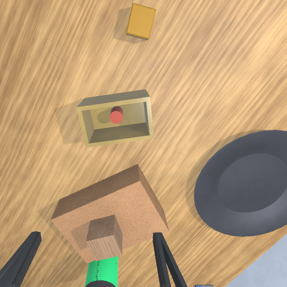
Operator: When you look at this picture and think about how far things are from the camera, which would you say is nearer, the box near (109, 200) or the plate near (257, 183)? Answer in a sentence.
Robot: The box is closer to the camera.
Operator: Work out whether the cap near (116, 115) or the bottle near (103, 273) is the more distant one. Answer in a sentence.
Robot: That's the bottle.
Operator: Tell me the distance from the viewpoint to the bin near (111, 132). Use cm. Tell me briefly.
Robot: Roughly 34.1 cm.
